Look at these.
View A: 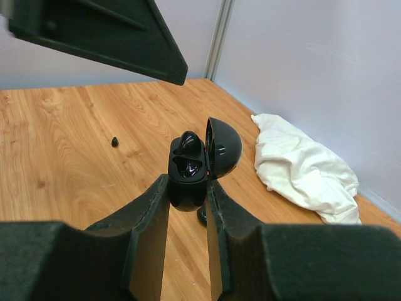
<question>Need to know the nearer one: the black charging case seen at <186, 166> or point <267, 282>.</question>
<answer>point <267, 282></answer>
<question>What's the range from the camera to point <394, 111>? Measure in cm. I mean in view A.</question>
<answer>50.0 cm</answer>
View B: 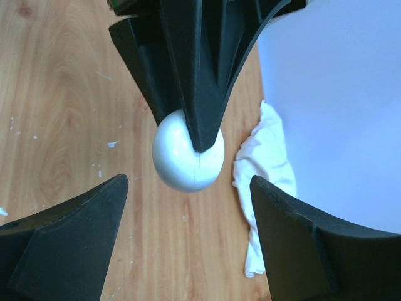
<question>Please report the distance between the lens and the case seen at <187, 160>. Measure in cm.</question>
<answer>12.8 cm</answer>
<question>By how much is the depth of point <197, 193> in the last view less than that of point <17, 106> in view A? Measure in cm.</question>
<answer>12.7 cm</answer>
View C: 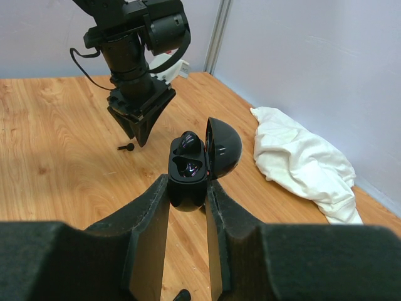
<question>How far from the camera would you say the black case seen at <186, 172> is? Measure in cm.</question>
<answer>12.5 cm</answer>
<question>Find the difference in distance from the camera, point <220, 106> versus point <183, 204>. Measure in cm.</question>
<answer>59.9 cm</answer>
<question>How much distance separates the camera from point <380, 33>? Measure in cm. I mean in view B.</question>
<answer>56.8 cm</answer>
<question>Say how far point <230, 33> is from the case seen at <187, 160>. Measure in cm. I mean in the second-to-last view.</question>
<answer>7.3 cm</answer>
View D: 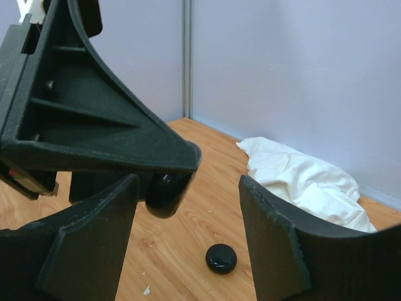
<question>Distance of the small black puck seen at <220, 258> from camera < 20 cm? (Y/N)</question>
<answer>N</answer>
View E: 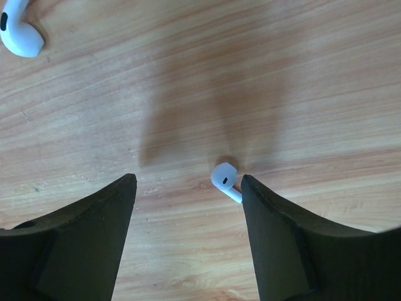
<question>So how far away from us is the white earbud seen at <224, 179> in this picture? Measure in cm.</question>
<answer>15.1 cm</answer>
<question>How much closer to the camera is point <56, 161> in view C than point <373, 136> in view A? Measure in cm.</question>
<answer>12.2 cm</answer>
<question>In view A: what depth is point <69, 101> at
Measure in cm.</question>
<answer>60.1 cm</answer>
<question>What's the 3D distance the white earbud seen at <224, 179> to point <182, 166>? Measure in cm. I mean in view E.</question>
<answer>2.8 cm</answer>
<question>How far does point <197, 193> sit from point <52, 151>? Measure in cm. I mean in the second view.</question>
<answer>23.1 cm</answer>
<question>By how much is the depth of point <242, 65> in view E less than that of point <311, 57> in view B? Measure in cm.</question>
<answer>54.8 cm</answer>
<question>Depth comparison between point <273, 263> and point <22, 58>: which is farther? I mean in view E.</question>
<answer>point <22, 58></answer>
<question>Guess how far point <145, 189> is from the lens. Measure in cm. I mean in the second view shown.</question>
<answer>33.8 cm</answer>
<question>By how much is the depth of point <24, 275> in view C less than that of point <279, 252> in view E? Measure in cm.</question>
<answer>5.2 cm</answer>
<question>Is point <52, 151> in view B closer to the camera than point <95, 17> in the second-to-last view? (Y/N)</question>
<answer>N</answer>
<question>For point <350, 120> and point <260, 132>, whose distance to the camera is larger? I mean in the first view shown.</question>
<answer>point <260, 132></answer>
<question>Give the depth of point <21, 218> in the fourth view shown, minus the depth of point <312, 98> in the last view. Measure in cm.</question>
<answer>33.3 cm</answer>
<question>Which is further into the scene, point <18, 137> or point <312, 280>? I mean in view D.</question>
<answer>point <18, 137></answer>
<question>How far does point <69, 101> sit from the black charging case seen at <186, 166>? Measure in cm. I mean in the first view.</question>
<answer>58.2 cm</answer>
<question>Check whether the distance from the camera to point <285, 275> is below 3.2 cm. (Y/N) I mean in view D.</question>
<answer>N</answer>
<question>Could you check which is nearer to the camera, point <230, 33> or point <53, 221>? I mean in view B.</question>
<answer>point <53, 221></answer>
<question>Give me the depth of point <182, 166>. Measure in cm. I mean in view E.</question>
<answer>15.7 cm</answer>
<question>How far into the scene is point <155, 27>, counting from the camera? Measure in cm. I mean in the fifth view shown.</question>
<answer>11.6 cm</answer>
